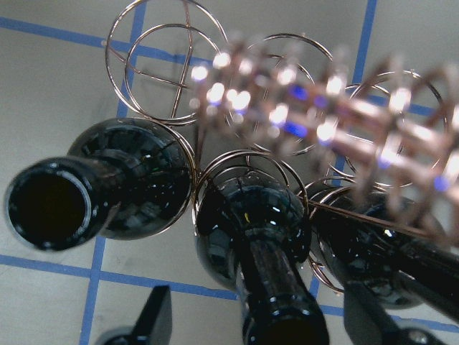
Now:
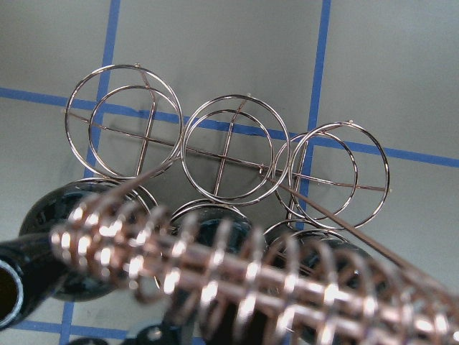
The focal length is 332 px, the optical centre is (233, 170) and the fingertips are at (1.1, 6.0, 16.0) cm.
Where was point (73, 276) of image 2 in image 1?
[123, 209]
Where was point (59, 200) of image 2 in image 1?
[102, 134]
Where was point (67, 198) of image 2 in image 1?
[109, 132]
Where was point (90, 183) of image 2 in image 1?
[131, 119]
